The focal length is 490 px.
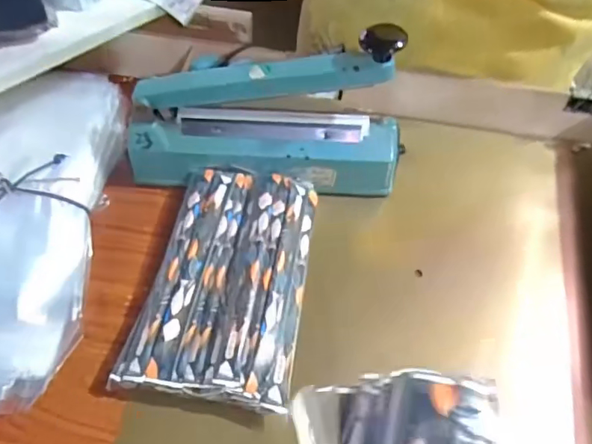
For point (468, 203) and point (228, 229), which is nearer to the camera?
point (228, 229)

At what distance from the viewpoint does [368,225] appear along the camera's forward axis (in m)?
0.68

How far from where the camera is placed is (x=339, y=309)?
662 millimetres

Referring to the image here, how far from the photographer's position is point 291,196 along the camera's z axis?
20.99 inches

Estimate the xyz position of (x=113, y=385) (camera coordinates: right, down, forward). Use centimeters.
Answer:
(-16.5, 14.8, 44.7)

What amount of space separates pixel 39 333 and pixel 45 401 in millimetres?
63

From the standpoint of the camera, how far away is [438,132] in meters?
0.66

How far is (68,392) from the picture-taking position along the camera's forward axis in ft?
1.49

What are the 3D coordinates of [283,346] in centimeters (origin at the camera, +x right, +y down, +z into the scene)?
(-1.1, 11.4, 45.2)

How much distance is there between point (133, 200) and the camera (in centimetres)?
57.8

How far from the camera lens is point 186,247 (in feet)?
1.64

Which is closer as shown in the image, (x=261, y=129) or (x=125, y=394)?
(x=125, y=394)

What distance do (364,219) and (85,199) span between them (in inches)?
13.87

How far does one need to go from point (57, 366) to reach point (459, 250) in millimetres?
475

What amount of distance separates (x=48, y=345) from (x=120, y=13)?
38.1 centimetres

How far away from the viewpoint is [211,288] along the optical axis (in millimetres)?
478

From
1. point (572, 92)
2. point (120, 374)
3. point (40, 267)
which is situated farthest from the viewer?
point (572, 92)

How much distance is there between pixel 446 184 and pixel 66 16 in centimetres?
50.3

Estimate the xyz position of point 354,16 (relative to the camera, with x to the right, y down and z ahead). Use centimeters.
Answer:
(7.3, -25.5, 61.4)

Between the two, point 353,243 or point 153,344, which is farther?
point 353,243

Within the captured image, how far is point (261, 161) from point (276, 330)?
0.661 feet

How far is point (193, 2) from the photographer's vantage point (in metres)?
0.60

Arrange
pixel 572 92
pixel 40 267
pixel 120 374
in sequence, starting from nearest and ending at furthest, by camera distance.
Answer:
pixel 120 374
pixel 40 267
pixel 572 92
